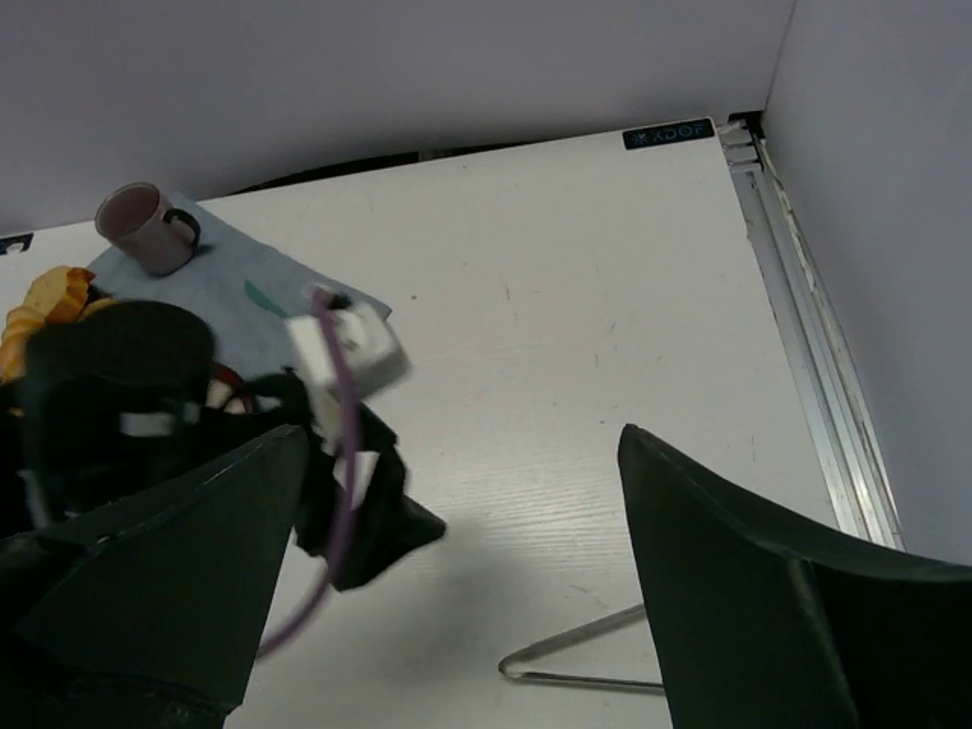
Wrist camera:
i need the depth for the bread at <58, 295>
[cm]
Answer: Around 71.7 centimetres
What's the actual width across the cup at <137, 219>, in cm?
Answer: Around 8.5 centimetres
